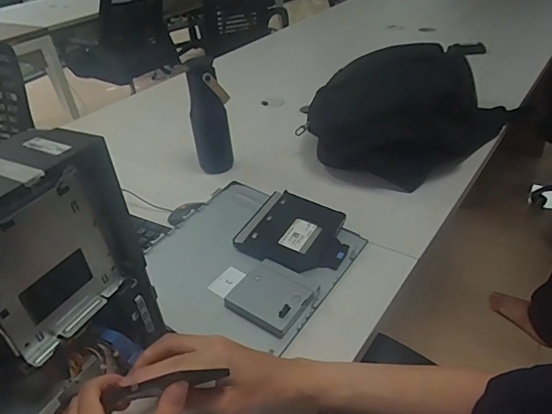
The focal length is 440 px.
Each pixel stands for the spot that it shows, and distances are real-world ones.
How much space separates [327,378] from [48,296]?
0.299 m

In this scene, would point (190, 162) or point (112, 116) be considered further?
point (112, 116)

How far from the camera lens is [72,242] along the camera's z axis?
43.0 centimetres

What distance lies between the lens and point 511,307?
1495mm

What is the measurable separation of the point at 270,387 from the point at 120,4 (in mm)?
2430

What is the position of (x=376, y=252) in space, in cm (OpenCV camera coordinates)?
(15.1, 6.9, 67.1)

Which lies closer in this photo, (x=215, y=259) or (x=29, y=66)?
(x=215, y=259)

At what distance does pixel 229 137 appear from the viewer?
89.3cm

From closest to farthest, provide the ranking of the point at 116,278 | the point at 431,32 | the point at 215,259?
1. the point at 116,278
2. the point at 215,259
3. the point at 431,32

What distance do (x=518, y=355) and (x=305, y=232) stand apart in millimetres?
1077

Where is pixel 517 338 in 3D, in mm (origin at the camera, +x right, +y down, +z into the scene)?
(768, 417, 1415)

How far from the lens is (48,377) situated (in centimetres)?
45.0

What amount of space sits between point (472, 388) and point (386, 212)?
361 mm

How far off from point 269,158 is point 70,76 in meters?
2.136

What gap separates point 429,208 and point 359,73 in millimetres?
335

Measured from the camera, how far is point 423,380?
486 millimetres

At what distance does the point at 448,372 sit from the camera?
0.497 m

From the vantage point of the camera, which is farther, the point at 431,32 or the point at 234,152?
the point at 431,32

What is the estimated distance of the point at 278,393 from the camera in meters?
0.437

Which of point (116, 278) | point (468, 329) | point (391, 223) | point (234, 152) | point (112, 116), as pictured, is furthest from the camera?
point (468, 329)

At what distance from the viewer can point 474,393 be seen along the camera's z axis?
0.468 metres

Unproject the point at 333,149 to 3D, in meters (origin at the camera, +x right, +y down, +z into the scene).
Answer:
(0.105, -0.106, 0.815)

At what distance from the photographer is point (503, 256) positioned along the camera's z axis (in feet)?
5.506
